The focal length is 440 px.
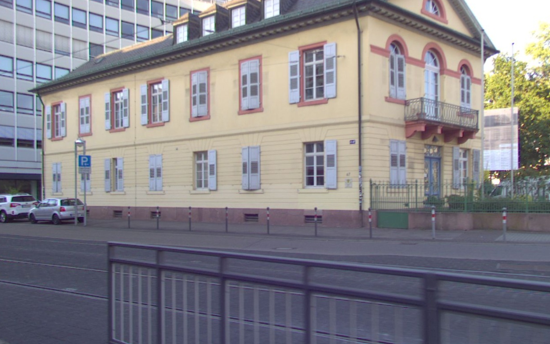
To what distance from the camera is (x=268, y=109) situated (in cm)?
2099

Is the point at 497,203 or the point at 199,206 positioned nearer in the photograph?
the point at 497,203

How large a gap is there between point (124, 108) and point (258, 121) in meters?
16.0

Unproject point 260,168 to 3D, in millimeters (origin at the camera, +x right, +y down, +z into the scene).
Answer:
(-668, -163, 21168)

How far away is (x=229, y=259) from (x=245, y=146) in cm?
1249

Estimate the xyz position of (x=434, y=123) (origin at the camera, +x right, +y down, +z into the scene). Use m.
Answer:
(6.98, -2.07, 19.23)

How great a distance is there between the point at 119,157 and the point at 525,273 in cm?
2468

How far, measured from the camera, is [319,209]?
63.1 feet

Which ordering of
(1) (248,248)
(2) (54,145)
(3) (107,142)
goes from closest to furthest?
(1) (248,248)
(3) (107,142)
(2) (54,145)

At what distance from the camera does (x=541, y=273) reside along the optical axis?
7.21 meters

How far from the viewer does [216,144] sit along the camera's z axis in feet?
74.9

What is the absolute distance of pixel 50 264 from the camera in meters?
9.48

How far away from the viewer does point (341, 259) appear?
31.1 feet

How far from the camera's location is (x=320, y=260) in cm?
933

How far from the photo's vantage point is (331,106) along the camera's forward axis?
62.5ft

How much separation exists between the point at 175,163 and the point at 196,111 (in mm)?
3072

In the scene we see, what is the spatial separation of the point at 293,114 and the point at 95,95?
611 inches

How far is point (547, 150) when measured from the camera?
45.8 metres

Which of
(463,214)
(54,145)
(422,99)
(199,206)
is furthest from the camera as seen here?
(54,145)

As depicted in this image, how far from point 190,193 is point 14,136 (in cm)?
2867

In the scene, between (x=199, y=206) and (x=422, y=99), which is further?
(x=199, y=206)

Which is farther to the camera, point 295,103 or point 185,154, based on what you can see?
point 185,154

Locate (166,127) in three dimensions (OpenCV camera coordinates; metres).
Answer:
(-6.04, -2.42, 25.19)
